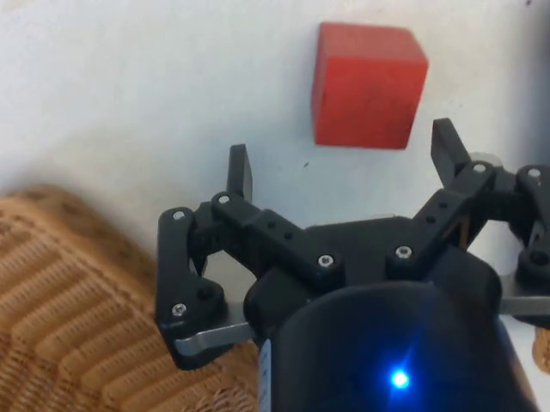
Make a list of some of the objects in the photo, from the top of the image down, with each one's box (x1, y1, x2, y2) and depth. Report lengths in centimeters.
1. red cube: [311, 22, 428, 148], 25.2 cm
2. brown wicker basket: [0, 186, 257, 412], 41.9 cm

